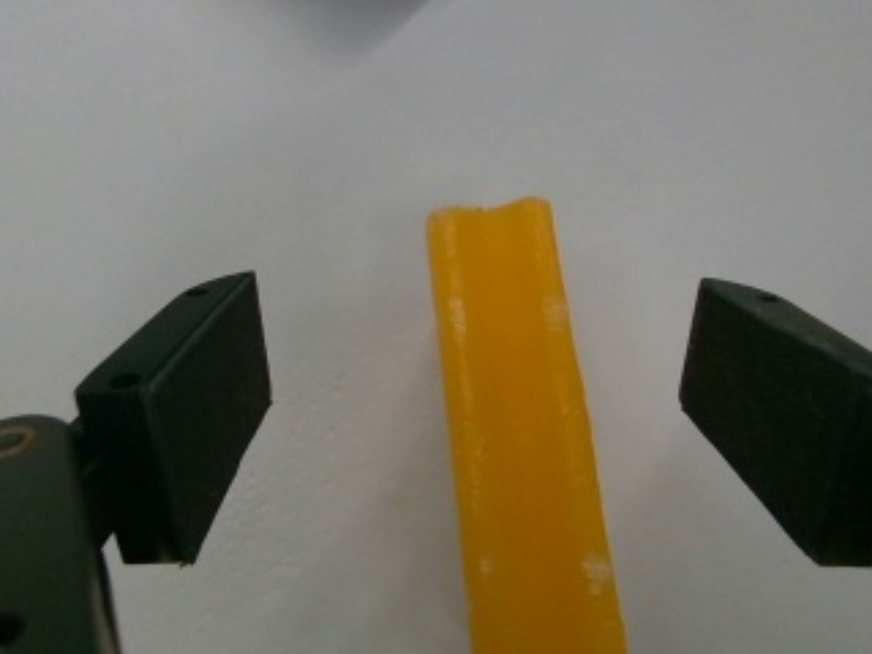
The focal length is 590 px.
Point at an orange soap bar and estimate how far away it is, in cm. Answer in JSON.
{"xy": [535, 543], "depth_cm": 11.9}
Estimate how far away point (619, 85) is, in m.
0.221
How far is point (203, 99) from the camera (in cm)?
22.8
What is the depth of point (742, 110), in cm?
21.5
